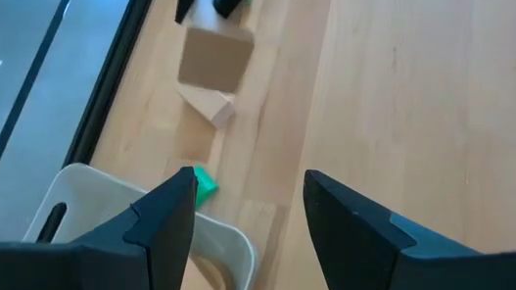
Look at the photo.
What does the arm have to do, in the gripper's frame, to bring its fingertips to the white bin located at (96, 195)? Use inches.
left: 5.6 in; down: 4.9 in; forward: 7.5 in
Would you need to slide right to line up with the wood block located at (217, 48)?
no
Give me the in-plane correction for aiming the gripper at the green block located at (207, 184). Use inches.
left: 1.0 in; down: 4.2 in
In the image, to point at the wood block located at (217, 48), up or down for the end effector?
up
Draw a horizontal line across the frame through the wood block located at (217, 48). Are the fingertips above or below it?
below
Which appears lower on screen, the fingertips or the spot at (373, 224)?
the spot at (373, 224)
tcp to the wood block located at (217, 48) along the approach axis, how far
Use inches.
2.0 in
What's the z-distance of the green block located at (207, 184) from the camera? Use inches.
12.6 in
